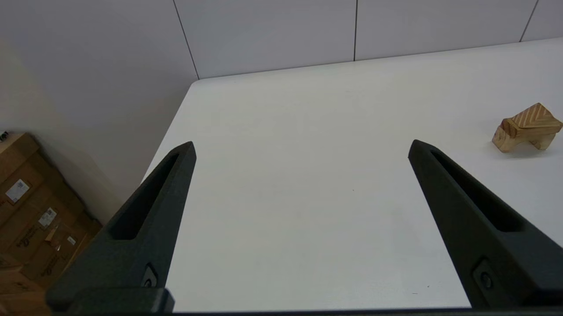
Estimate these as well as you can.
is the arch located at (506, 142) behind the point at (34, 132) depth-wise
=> No
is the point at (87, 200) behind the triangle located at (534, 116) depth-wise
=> Yes
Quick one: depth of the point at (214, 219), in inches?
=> Its depth is about 14.7 in.
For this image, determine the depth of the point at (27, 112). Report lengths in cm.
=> Estimated at 84.7 cm.
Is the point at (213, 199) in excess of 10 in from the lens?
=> Yes
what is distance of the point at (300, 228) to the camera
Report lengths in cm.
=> Close to 34.9 cm.
